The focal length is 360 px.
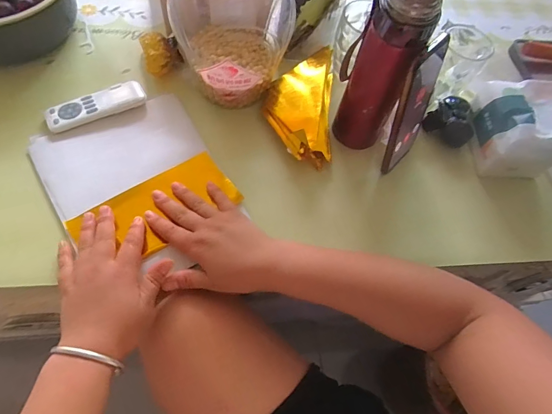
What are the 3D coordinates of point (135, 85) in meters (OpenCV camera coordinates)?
(-0.194, -0.165, 0.510)

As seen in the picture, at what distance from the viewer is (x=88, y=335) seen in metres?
0.318

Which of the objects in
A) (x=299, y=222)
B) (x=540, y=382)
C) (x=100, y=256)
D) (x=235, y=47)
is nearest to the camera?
(x=540, y=382)

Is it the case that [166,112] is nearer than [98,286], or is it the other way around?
[98,286]

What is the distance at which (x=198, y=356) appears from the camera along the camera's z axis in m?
0.365

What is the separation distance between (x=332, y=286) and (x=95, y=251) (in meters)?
0.248

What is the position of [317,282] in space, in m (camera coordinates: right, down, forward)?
(0.043, 0.080, 0.372)

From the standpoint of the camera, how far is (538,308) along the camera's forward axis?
1.068m

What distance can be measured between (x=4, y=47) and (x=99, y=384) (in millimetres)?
488

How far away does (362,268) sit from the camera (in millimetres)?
361

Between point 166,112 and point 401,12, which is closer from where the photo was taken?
point 401,12

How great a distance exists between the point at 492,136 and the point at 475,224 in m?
0.126

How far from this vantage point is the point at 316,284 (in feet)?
1.222

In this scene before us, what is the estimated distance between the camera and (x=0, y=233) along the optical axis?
41.0 centimetres

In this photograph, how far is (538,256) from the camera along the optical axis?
0.466m

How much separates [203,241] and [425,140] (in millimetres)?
360

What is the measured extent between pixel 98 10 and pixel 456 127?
58.3cm

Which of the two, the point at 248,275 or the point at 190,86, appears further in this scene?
the point at 190,86

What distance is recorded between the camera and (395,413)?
2.618 feet

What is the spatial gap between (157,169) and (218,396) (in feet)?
0.924

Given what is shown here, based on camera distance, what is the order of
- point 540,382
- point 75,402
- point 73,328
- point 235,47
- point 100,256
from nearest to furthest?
point 540,382, point 75,402, point 73,328, point 100,256, point 235,47

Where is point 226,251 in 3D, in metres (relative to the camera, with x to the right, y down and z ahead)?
(-0.053, 0.049, 0.384)

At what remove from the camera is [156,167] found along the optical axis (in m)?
0.467
